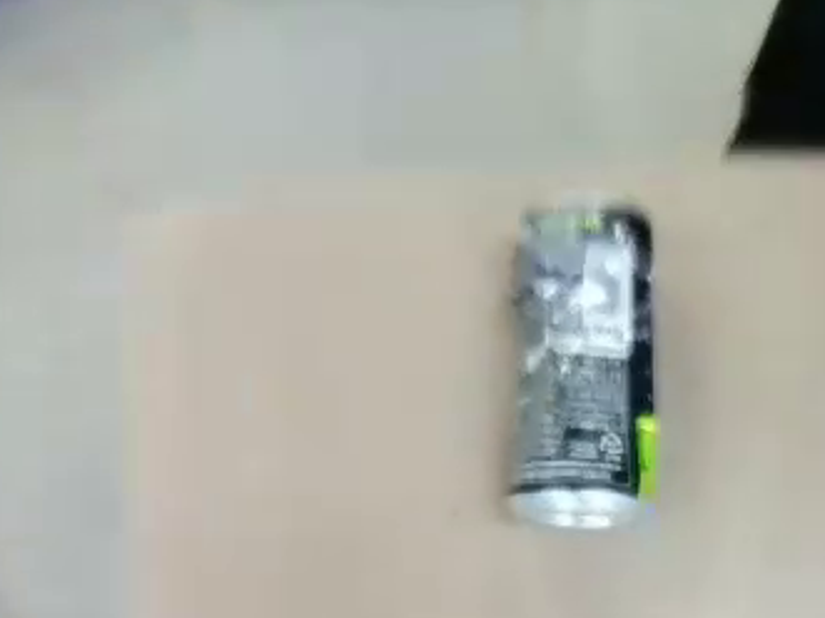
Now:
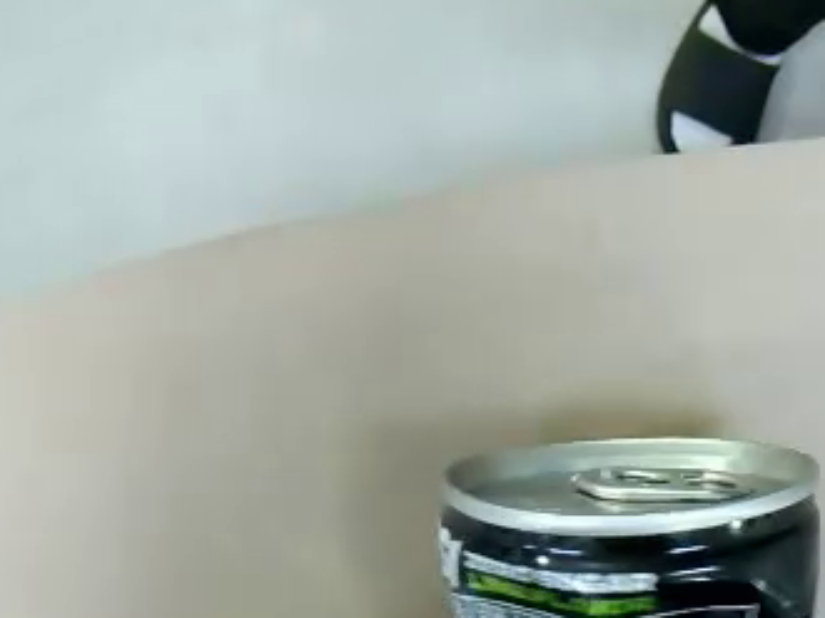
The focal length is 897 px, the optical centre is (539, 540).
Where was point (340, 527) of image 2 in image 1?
[457, 313]
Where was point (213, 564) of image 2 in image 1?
[402, 324]
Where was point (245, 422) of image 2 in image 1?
[427, 274]
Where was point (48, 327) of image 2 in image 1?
[352, 234]
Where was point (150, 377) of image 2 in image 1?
[392, 255]
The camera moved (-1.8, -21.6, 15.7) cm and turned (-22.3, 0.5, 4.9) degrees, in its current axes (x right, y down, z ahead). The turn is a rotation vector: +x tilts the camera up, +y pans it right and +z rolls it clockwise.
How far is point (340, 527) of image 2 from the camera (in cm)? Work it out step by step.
In image 1: (457, 313)
Lens distortion: small
With the camera's turn undone = (457, 313) rotated by (22.3, -0.5, -4.9) degrees = (391, -113)
Shift in y = -113 - 527 = -640 px
Pixels from centre = -113 - 540 = -653 px
Depth = (focal length × move down - pixels from centre × move ahead) / shift = (897 × (-21.6) - (-653) × 15.7) / (-640) = (-19375.2 - (-10252.1)) / (-640) = -9123.1 / (-640) = 14.3 cm
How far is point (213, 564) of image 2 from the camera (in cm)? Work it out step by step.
In image 1: (402, 324)
Lens distortion: too large to triangulate
Depth by eye ≈ 14.1 cm
